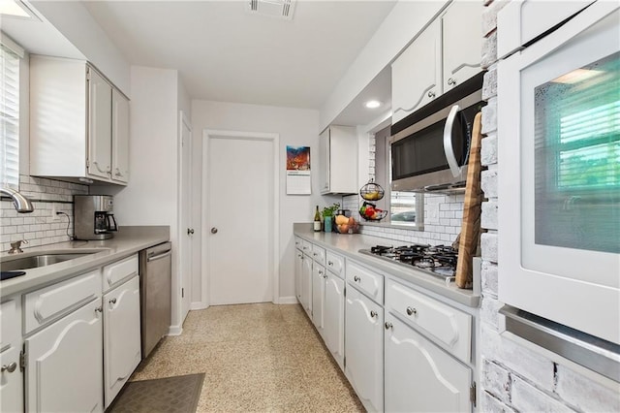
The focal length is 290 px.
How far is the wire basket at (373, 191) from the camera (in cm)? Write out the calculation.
Endpoints: (359, 191), (384, 191)
Actual size: about 24.6 cm
Apparent size = 384 - 359 = 25 px
Depth = focal length * actual size / apparent size = 290 * 24.6 / 25 = 285.4 cm
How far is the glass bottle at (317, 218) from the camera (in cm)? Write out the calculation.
Endpoints: (317, 205), (317, 231)
Actual size: about 31.5 cm
Apparent size = 231 - 205 = 26 px
Depth = focal length * actual size / apparent size = 290 * 31.5 / 26 = 351.3 cm
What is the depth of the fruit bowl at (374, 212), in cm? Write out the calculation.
Endpoints: (360, 206), (384, 218)
Actual size: about 26.4 cm
Apparent size = sqrt((384 - 360)^2 + (218 - 206)^2) = 27 px
Depth = focal length * actual size / apparent size = 290 * 26.4 / 27 = 283.6 cm
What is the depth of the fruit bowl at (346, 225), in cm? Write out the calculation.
Endpoints: (334, 224), (359, 224)
Actual size: about 26.6 cm
Apparent size = 359 - 334 = 25 px
Depth = focal length * actual size / apparent size = 290 * 26.6 / 25 = 308.6 cm
